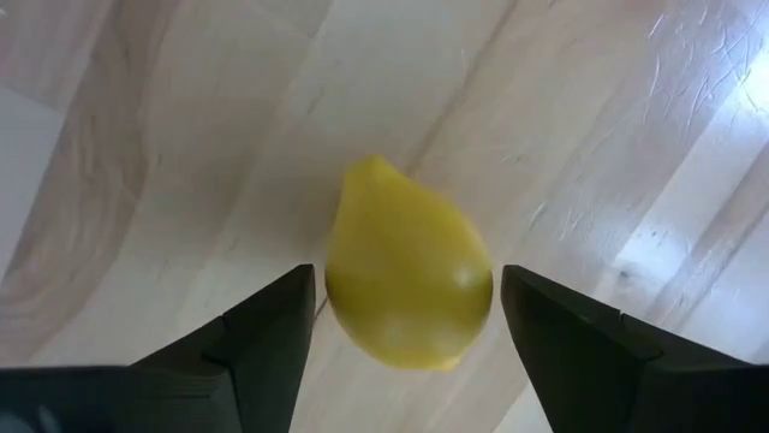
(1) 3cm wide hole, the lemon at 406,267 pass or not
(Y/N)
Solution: N
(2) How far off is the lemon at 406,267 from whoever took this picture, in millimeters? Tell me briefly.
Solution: The lemon at 406,267 has a depth from the camera of 96mm.
